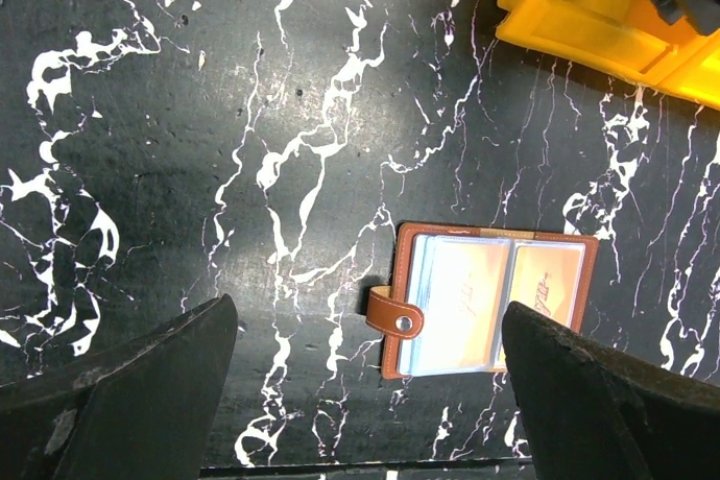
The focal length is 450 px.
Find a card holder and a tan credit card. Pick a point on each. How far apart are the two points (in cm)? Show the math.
Card holder: at (394, 315), depth ~ 26.1 cm
Tan credit card: at (548, 263), depth ~ 31.7 cm
Offset in the image plane ~ 11.5 cm
Depth offset = 31.7 - 26.1 = 5.6 cm
Straight-line distance = sqrt(offset in the image plane**2 + depth offset**2) = sqrt(11.5**2 + 5.6**2) = 12.8 cm
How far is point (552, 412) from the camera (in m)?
0.107
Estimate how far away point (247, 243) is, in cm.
25.2
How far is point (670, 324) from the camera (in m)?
0.393
